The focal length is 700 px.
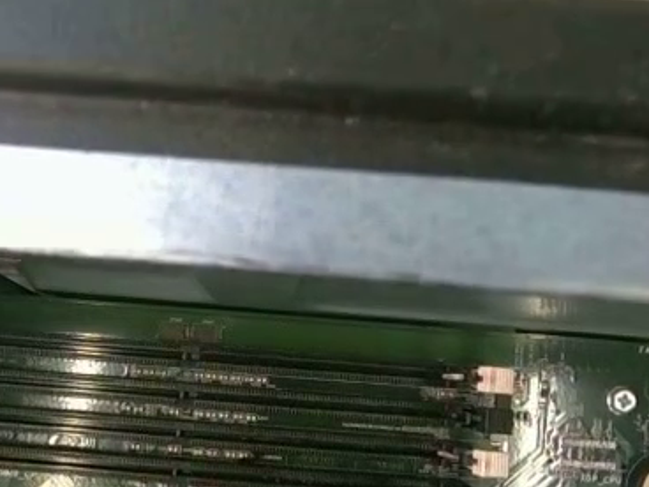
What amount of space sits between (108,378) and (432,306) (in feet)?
0.290

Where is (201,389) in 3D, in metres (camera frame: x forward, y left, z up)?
(0.183, 0.033, -0.039)

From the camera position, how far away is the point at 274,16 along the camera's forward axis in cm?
4.3

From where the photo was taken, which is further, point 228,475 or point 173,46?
point 228,475

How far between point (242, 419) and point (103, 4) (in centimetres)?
15.3

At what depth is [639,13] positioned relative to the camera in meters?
0.045

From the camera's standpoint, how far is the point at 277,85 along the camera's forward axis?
43 mm

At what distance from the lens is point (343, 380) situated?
0.187m

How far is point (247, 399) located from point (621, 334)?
0.103 m

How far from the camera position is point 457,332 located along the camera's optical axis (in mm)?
191

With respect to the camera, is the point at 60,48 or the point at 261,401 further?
the point at 261,401

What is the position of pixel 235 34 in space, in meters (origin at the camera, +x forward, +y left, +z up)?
(0.043, 0.005, 0.013)

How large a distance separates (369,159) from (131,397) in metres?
0.155

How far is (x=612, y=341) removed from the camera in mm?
196

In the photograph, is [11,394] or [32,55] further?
[11,394]

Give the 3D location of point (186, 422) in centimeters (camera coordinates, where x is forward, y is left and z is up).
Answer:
(18.2, 3.7, -4.8)

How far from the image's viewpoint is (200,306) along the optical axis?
18.8cm

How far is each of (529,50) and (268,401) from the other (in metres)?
0.152

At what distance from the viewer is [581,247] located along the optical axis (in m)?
0.044

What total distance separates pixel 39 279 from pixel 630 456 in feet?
0.548

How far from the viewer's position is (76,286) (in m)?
0.184
